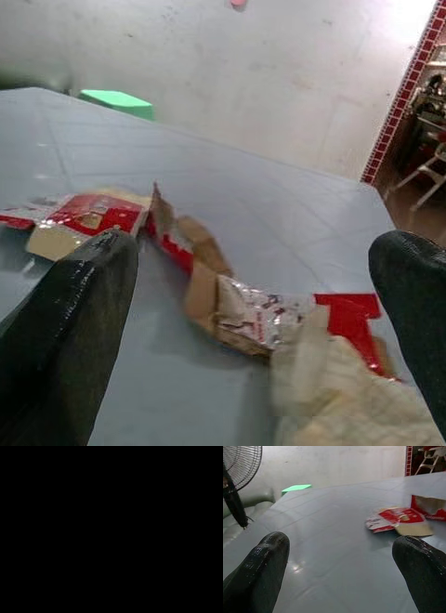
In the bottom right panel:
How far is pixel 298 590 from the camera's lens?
0.228 m

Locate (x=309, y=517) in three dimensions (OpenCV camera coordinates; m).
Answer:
(-0.072, -0.034, 0.473)

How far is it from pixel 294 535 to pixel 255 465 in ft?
1.538

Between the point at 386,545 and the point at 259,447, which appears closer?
the point at 386,545

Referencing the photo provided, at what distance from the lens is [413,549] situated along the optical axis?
85 millimetres

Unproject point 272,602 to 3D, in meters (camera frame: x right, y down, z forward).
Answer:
(-0.029, 0.034, 0.078)

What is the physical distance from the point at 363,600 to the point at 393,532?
0.589 ft

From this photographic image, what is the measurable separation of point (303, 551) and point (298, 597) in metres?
0.110

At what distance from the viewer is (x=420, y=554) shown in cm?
7.9

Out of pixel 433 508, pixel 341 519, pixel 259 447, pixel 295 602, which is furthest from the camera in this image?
pixel 259 447

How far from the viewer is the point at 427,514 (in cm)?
36.9

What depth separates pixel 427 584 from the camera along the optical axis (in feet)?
0.244

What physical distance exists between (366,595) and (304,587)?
85 millimetres

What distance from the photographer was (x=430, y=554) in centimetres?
7.5

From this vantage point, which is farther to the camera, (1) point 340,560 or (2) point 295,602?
(1) point 340,560

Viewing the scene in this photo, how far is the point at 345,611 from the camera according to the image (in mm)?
190

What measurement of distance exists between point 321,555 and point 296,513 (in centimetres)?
26.3

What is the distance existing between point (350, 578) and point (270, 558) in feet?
0.595

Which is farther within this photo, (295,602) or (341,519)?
(341,519)

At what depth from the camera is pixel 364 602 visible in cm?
19.8

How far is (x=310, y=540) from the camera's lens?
35.2 centimetres

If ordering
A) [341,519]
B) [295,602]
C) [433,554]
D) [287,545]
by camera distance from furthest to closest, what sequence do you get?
[341,519]
[295,602]
[287,545]
[433,554]

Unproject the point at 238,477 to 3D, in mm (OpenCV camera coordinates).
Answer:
(-417, -225, 708)
